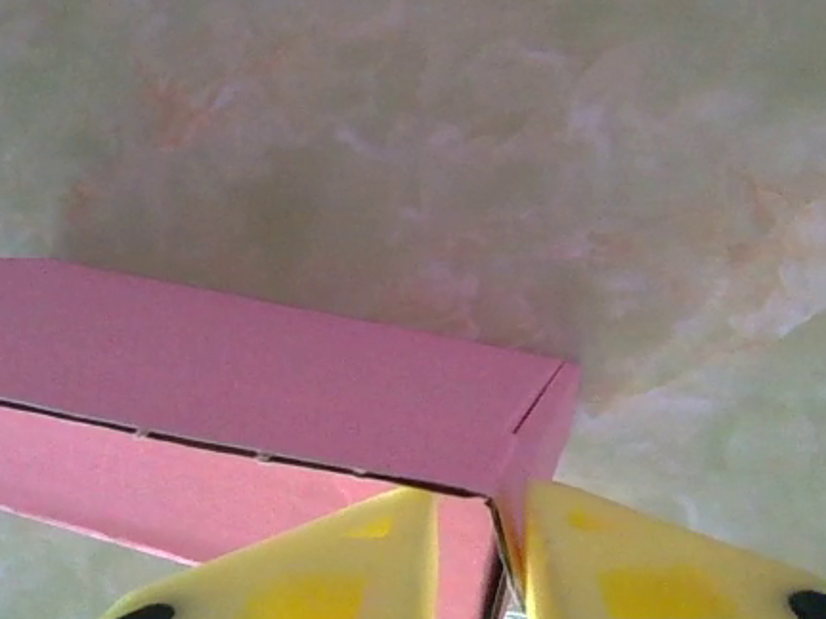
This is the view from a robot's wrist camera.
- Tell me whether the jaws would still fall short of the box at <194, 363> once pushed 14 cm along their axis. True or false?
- False.
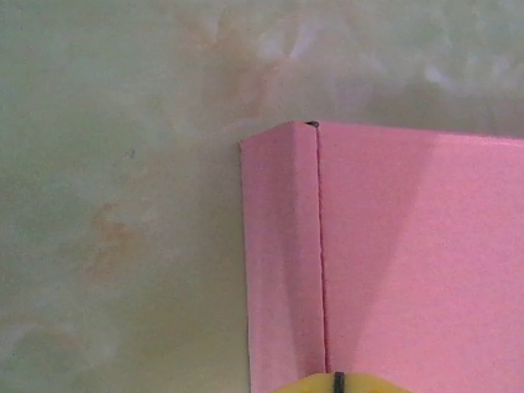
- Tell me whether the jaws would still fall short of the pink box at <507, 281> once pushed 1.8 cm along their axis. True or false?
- True.
